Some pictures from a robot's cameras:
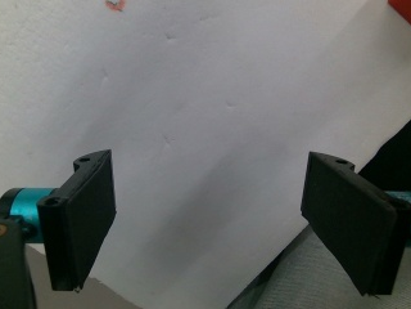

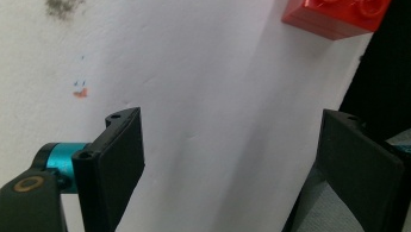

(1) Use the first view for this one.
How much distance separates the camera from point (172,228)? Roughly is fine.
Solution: Close to 6 inches.
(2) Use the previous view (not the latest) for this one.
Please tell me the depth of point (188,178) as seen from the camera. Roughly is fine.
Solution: 6 inches from the camera.
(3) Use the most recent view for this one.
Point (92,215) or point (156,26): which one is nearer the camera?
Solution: Point (92,215) is closer to the camera.
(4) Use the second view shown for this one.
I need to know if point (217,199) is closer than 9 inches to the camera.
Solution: yes
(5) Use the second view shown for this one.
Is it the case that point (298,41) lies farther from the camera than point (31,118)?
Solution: no
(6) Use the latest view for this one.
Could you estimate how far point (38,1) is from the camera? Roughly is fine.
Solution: It's about 6 inches away.
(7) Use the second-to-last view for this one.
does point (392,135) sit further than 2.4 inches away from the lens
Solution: yes
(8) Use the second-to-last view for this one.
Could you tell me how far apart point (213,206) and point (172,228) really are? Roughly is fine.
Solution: Straight line: 1 inch.
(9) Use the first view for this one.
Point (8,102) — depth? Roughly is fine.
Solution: 5 inches or so.
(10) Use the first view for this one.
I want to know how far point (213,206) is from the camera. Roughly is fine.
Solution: Somewhere near 6 inches.
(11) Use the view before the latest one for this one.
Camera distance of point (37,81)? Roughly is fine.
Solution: Roughly 5 inches.
